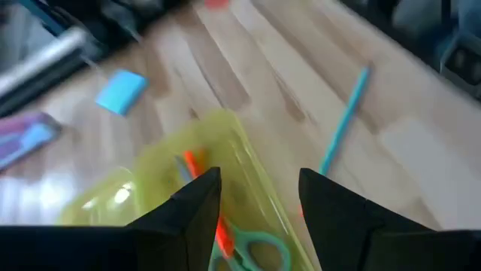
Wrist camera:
Printed on a clear overhead transparency and flipped over, which side of the slim teal pen located at (358,91) would the scissors located at (234,240) show up on, left or right? -> Right
If x increases rightward in the image, is the image x of the scissors located at (234,240) minus the image x of the slim teal pen located at (358,91) positive or negative? -> Negative
Scanning the photo bottom row first and moving up, which gets encountered later, the slim teal pen located at (358,91) or the scissors located at (234,240)? -> The slim teal pen
